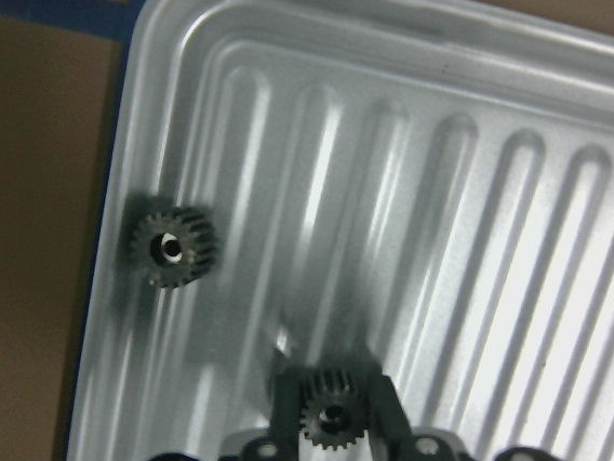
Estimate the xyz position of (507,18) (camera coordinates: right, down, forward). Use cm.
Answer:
(5.3, -5.6, 13.3)

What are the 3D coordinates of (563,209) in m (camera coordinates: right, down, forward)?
(0.075, -0.006, 0.149)

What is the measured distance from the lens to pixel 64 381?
155mm

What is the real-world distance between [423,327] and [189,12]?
4.37 inches

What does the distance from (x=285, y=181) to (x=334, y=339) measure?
5.1cm

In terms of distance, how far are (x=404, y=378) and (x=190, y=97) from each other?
0.346ft

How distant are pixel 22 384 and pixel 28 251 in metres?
0.043

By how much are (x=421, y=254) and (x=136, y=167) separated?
0.085 m

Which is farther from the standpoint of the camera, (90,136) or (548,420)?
(548,420)

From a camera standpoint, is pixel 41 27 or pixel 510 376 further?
pixel 510 376

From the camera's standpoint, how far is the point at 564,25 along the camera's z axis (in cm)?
13.7

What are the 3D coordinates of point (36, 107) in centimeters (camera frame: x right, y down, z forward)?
(-7.6, -3.5, 13.9)

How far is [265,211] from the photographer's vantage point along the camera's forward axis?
14.6 cm

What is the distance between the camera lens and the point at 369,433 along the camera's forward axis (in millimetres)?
148

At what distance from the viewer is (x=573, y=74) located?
0.461ft

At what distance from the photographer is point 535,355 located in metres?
0.158

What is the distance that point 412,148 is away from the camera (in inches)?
5.66

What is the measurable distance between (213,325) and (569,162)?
0.376ft

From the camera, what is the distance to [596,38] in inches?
5.40

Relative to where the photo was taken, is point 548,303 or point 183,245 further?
point 548,303

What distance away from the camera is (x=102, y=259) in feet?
0.446
